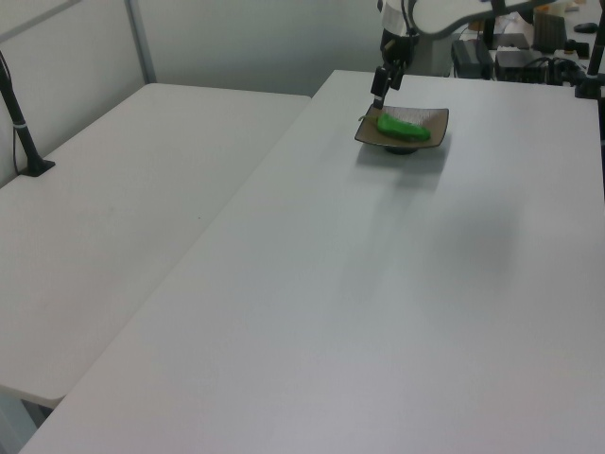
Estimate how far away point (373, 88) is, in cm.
120.9
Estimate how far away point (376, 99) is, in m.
1.243
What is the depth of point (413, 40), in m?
1.160
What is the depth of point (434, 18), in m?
0.985
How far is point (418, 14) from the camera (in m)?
0.996
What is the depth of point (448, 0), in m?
0.964
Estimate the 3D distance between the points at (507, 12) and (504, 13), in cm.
0.5
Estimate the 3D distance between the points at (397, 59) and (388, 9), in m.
0.102
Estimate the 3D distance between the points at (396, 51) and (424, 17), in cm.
18.0
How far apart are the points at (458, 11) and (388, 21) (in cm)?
19.5
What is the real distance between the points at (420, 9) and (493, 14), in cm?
12.2
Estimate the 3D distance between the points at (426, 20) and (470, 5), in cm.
7.5
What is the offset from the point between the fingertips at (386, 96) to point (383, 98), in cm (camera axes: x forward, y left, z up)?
-5.3, 1.4, -1.6
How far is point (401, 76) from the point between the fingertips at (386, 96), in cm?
5.7
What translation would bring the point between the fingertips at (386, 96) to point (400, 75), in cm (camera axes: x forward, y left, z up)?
-0.1, -3.2, 4.8
